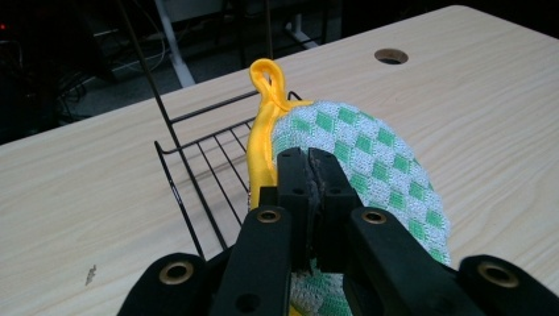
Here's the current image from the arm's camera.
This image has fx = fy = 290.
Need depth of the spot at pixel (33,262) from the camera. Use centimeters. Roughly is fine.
24 centimeters

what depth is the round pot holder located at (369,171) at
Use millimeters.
138 millimeters

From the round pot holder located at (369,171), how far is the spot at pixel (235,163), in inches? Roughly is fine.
8 inches

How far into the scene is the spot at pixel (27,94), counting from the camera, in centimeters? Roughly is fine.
128 centimeters

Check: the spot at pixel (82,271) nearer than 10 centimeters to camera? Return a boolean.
false

